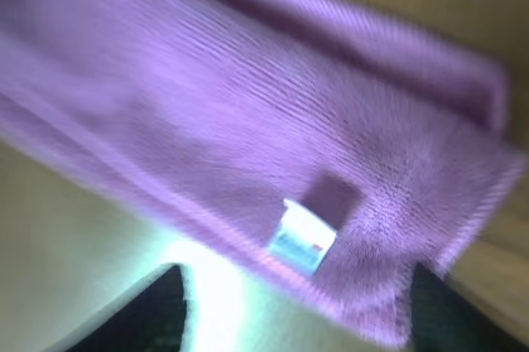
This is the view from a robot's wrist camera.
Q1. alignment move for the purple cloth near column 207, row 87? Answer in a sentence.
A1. For the TCP to aim directly at the purple cloth, the required in-plane correction is 3.7 cm to the left and 1.9 cm up.

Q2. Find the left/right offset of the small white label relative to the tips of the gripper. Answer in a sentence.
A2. Seen from the wrist camera, the small white label is offset from the fingertips by 0.4 cm to the right.

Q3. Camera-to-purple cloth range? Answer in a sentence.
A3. Measured from the camera, the purple cloth is 17.9 cm away.

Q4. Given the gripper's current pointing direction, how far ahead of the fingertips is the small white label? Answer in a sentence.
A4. The fingertips would come level with the small white label after a forward move of 7.3 cm.

